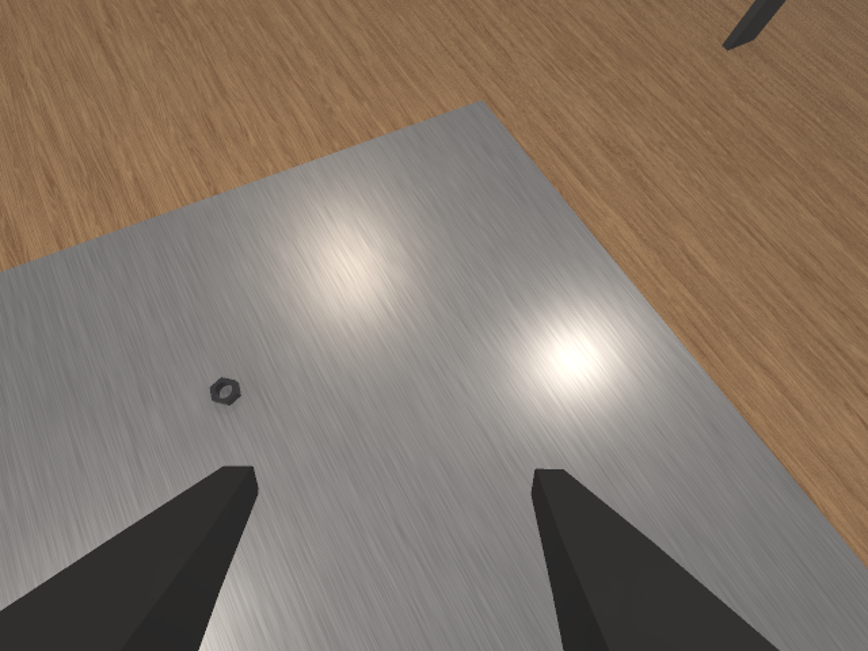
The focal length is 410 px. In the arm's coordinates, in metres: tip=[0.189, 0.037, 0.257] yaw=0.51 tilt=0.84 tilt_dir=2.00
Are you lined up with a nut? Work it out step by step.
Nut: at (220, 387)
Going straight down, the gripper lands at: (391, 487)
Gap right in the picture ~ -0.118 m
Gap up in the picture ~ 0.061 m
Picture right, in the arm's axes = (cos(yaw), sin(yaw)) = (cos(0.51), sin(0.51)) = (0.873, 0.488)
Picture up, in the arm's axes = (-sin(yaw), cos(yaw)) = (-0.488, 0.873)
Move = gap right * picture right + gap up * picture up = -0.118 * (0.873, 0.488) + 0.061 * (-0.488, 0.873) = (-0.133, -0.004) m
Goal = tip + move = (0.189, 0.037) + (-0.133, -0.004) = (0.056, 0.033) m
Length of the move = sqrt((-0.133)**2 + (-0.004)**2) = 0.133 m
Lined up (within 0.02 m)? 0.133 >= 0.02, so no
